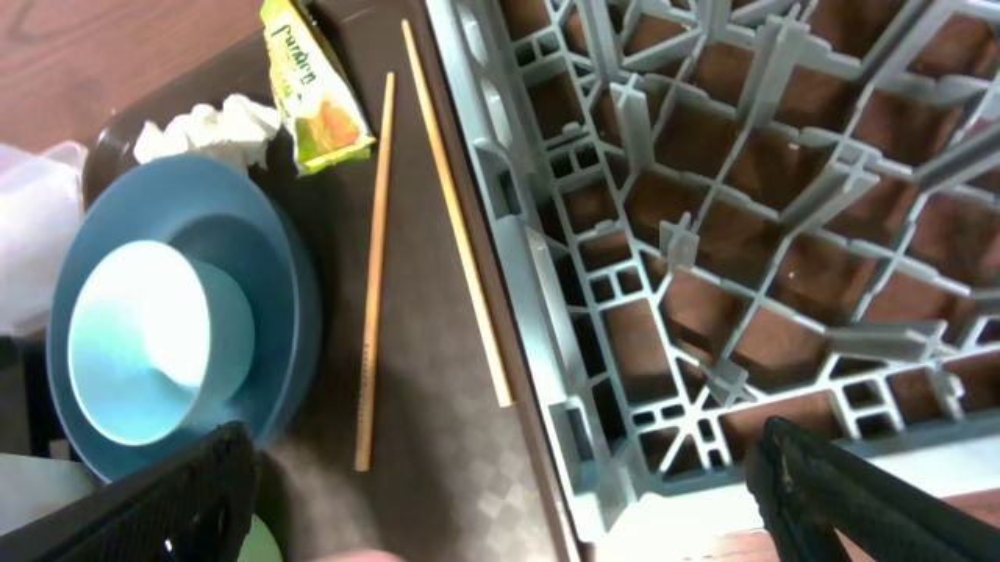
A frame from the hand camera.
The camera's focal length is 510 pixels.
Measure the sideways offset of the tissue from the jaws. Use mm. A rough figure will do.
Centering the tool tip on the tissue calls for a sideways translation of 198 mm left.
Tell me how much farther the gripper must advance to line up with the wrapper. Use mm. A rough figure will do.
Ignoring sideways offset, the wrapper is ahead of the fingertips along the gripper's axis by 253 mm.
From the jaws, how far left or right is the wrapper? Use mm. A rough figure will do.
The side-to-side move that centers the gripper on the wrapper is 111 mm left.
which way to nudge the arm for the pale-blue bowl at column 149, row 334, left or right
In this image, the pale-blue bowl sits on the gripper's left.
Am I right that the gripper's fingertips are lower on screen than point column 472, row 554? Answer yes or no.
No.
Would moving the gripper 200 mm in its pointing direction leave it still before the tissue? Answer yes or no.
Yes.
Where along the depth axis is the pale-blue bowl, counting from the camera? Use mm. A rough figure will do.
The pale-blue bowl appears at a camera distance of 336 mm.
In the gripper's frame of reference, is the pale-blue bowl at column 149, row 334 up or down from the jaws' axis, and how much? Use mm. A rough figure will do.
The up/down offset of the pale-blue bowl at column 149, row 334 from the tool axis, in the gripper's own frame, is 103 mm down.
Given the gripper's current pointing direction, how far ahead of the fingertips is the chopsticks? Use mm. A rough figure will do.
In the pointing direction, the distance still to close between the jaws and the chopsticks is 198 mm.
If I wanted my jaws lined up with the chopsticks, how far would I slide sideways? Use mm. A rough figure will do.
For the fingers to line up with the chopsticks, the hand should shift 71 mm left.
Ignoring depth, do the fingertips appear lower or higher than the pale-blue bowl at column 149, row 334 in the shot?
The fingertips are lower in the shot.
